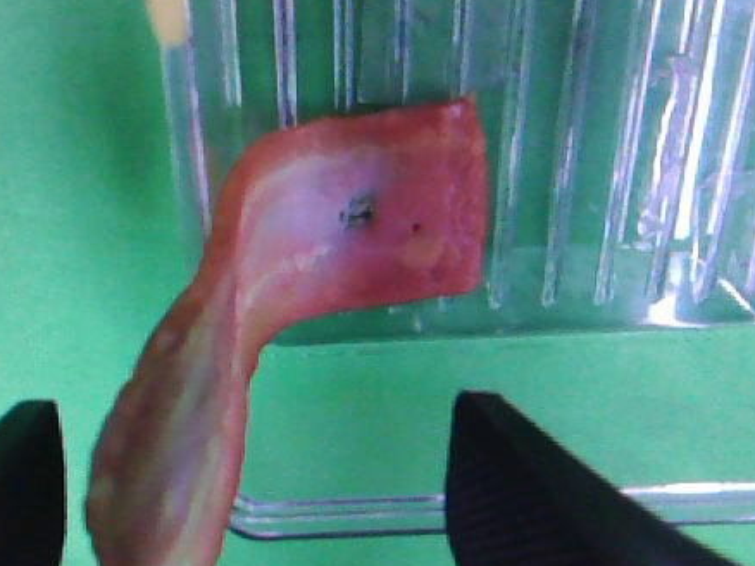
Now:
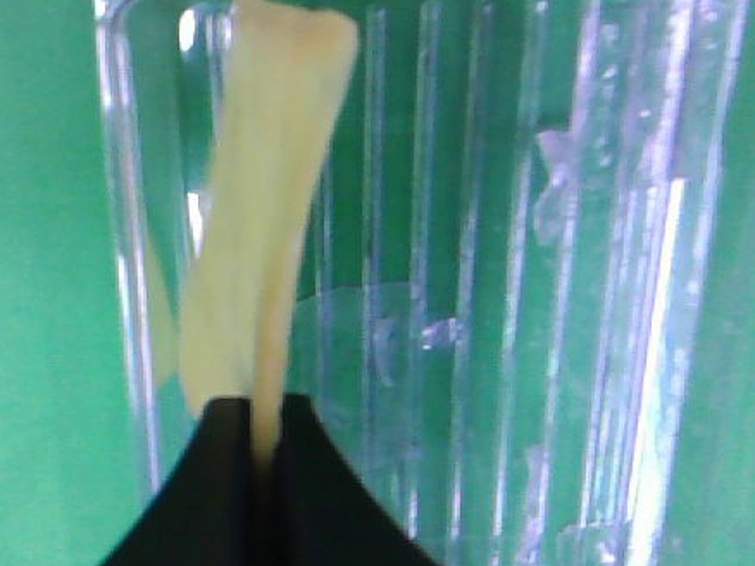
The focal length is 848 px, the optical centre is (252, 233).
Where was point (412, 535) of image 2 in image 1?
[509, 191]
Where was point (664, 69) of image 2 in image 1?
out of view
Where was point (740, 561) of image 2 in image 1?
out of view
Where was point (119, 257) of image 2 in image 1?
out of view
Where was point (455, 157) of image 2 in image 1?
out of view
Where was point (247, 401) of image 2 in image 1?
on the gripper
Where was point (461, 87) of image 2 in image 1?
out of view
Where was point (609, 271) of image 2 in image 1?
out of view
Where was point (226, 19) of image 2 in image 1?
out of view
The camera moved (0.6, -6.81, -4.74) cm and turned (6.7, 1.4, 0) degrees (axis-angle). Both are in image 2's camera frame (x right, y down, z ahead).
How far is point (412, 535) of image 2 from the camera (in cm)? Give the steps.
Match in image 1: (509, 191)
Lens distortion: small
Without the rotation = (509, 191) rotated by (-6.7, -1.4, 0) degrees = (487, 290)
Parallax in y = 290 - 535 = -245 px
Pixels from centre = 290 - 233 = 57 px
Depth = (focal length * move down - pixels from centre * move ahead) / parallax = (848 * (-6.81) - 57 * (-4.74)) / (-245) = (-5774.88 - (-270.18)) / (-245) = -5504.7 / (-245) = 22.5 cm
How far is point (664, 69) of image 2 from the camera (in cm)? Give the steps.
Match in image 1: out of view, so can't triangulate
Depth ≈ 18.4 cm
